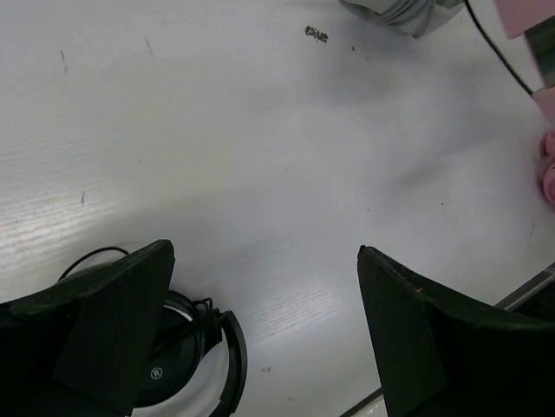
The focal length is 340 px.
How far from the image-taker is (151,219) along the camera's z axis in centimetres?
27.0

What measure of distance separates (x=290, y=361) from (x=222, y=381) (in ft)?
0.22

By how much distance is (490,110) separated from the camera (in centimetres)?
49.1

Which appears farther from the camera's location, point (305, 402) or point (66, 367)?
point (305, 402)

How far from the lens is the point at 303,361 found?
1.072 feet

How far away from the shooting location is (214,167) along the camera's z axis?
0.30 meters

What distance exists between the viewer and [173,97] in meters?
0.28

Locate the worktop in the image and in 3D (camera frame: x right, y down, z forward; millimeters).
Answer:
(260, 130), at (-16, -76, 319)

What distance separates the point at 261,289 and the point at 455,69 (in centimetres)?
39.9

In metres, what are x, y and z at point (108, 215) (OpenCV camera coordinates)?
(-0.128, 0.003, 0.256)

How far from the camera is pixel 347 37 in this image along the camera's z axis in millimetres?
375

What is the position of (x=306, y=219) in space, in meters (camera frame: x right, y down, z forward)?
(0.029, 0.008, 0.337)

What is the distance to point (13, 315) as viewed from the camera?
2.58 inches

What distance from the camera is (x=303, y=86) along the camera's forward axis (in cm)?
34.4

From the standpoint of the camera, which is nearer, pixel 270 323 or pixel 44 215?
pixel 44 215

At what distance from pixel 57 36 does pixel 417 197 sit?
386 mm

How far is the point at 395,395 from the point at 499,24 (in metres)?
0.62
